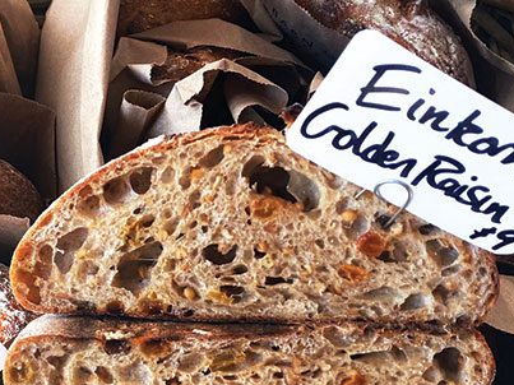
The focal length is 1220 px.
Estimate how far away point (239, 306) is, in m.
0.543
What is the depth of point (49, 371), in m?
0.538
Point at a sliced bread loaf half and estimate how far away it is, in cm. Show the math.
Position in the image: (240, 242)
Endpoints: (33, 227), (492, 261)
Size in pixels = √((492 - 33)² + (261 - 227)²) = 460 px
Actual size ≈ 19.8 cm
Distance = focal length × actual size / size in pixels = 1220 × 19.8 / 460 = 52.5 cm
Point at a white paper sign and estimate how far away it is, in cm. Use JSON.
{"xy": [443, 148], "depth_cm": 49.4}
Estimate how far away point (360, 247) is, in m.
0.522
